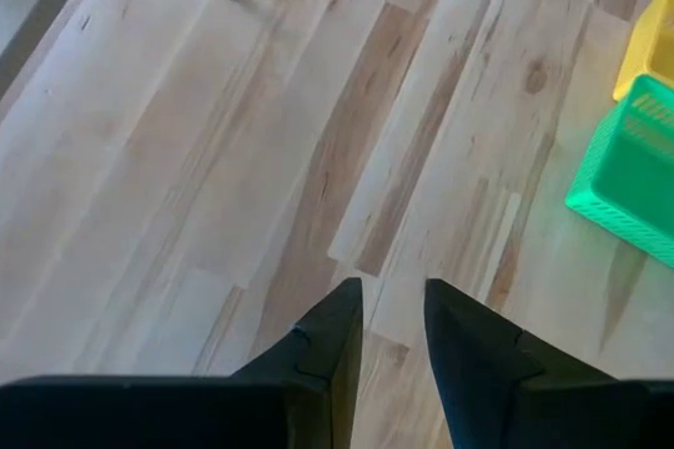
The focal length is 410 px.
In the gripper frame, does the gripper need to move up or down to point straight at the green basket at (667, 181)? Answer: down
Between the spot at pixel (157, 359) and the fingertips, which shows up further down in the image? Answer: the spot at pixel (157, 359)
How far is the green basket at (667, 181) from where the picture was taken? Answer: 36.0 centimeters
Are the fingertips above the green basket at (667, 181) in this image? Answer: no
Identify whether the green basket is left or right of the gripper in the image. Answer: right
